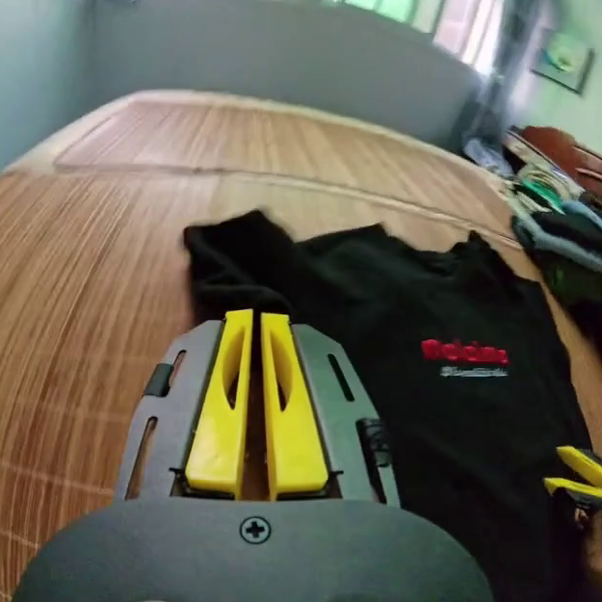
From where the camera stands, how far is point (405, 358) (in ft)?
1.10

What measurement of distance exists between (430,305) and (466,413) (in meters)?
0.17

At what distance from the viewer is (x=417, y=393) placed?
31.2 centimetres

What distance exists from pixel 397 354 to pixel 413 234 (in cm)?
36.3

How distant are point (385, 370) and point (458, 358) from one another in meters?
0.14

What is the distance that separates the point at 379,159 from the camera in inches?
35.82

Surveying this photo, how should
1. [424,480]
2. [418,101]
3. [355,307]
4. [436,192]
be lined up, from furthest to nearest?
[418,101] → [436,192] → [355,307] → [424,480]

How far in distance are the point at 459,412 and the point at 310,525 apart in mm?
350

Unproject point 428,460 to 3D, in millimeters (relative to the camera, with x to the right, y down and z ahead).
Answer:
(153, 178, 266)

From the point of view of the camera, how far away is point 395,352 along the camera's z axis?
337 mm

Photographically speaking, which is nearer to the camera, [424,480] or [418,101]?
[424,480]

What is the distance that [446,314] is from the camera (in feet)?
1.36

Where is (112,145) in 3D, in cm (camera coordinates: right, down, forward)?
(-47.7, -42.5, 54.0)

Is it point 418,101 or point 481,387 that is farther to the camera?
point 418,101

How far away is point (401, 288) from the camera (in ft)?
1.36

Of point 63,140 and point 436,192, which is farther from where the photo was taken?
point 436,192

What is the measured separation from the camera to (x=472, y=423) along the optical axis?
0.993 ft

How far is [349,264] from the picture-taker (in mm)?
418

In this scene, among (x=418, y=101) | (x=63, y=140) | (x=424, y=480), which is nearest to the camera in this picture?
(x=424, y=480)

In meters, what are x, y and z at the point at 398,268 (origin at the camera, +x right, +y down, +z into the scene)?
(0.165, -0.056, 0.451)

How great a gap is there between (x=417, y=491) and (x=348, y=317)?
0.741 ft

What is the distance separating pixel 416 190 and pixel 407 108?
1.74m

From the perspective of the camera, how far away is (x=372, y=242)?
0.48 metres
